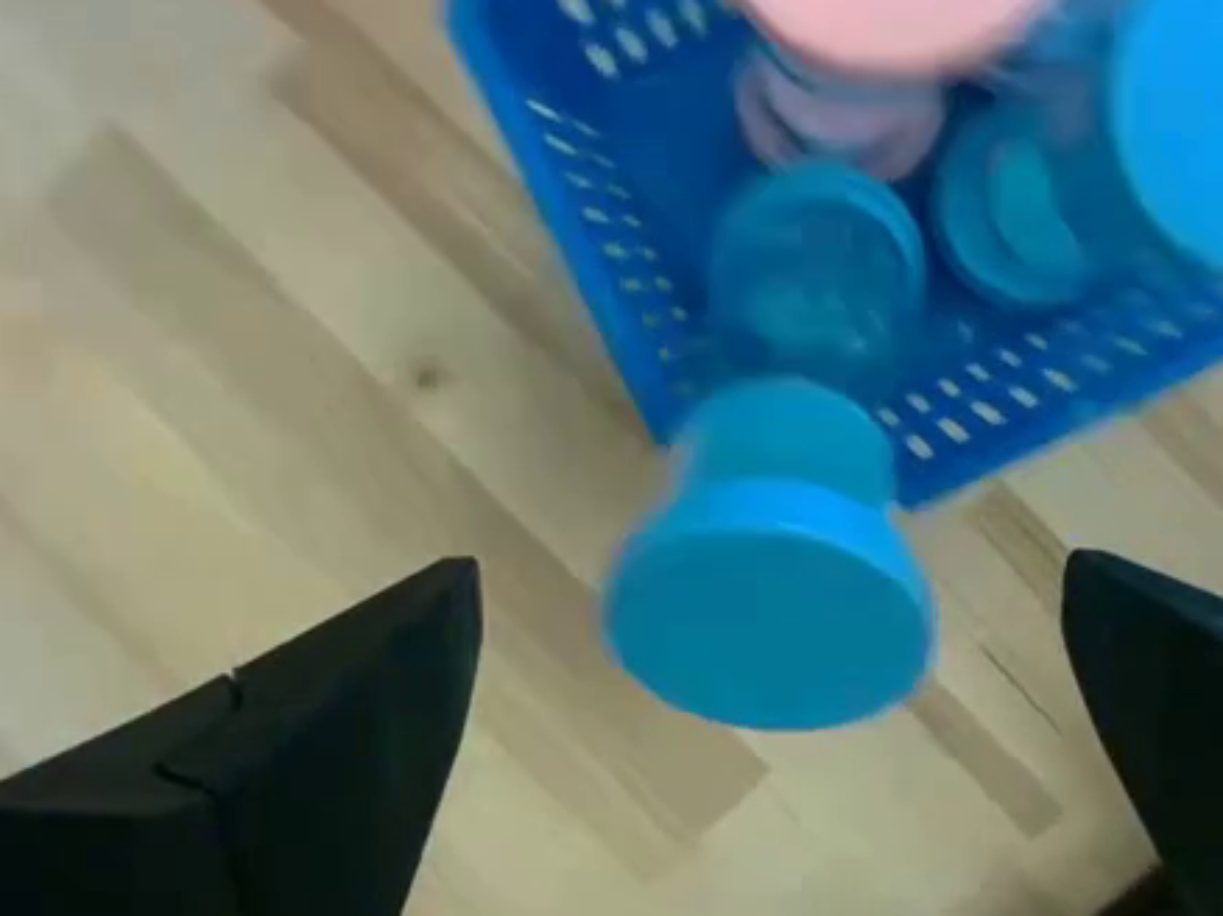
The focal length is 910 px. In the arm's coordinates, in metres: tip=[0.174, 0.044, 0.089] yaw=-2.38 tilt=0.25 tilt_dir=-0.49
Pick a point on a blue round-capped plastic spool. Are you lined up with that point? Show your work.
Blue round-capped plastic spool: at (772, 610)
Spot straight below the gripper: (795, 602)
Gap right in the image ≈ -0.003 m
Gap up in the image ≈ 0.001 m
Image right, in the arm's axes = (cos(yaw), sin(yaw)) = (cos(-2.38), sin(-2.38)) = (-0.724, -0.690)
Image up, in the arm's axes = (-sin(yaw), cos(yaw)) = (0.690, -0.724)
Move = gap right * image right + gap up * image up = -0.003 * (-0.724, -0.690) + 0.001 * (0.690, -0.724) = (0.003, 0.001) m
Goal = tip + move = (0.174, 0.044) + (0.003, 0.001) = (0.177, 0.045) m
Distance to move = sqrt(0.003^2 + 0.001^2) = 0.003 m
Lined up (within 0.02 m)? 0.003 < 0.02, so yes
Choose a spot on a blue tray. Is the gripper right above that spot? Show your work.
Blue tray: at (604, 37)
Spot straight below the gripper: (795, 602)
Gap right in the image ≈ -0.038 m
Gap up in the image ≈ 0.090 m
Image right, in the arm's axes = (cos(yaw), sin(yaw)) = (cos(-2.38), sin(-2.38)) = (-0.724, -0.690)
Image up, in the arm's axes = (-sin(yaw), cos(yaw)) = (0.690, -0.724)
Move = gap right * image right + gap up * image up = -0.038 * (-0.724, -0.690) + 0.090 * (0.690, -0.724) = (0.090, -0.039) m
Goal = tip + move = (0.174, 0.044) + (0.090, -0.039) = (0.264, 0.005) m
Distance to move = sqrt(0.090^2 + (-0.039)^2) = 0.098 m
Lined up (within 0.02 m)? 0.098 >= 0.02, so no
